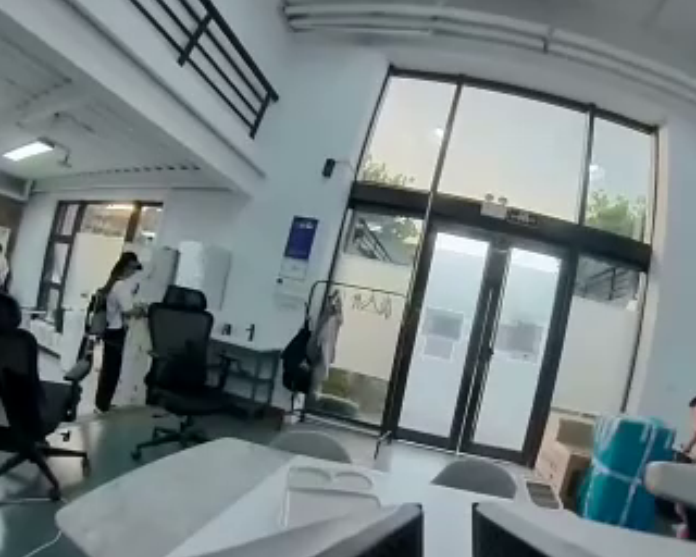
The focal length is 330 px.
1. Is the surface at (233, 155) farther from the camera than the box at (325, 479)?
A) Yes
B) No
A
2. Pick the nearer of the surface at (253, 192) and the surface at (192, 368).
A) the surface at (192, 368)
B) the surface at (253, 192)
A
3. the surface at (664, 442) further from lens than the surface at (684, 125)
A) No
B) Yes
A
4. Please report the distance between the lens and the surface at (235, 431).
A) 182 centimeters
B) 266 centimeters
B
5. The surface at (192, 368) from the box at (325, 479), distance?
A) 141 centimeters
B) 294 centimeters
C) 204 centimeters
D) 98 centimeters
C
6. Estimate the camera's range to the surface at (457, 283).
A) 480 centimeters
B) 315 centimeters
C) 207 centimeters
B
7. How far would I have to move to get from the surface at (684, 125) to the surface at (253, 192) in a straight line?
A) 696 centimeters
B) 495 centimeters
B
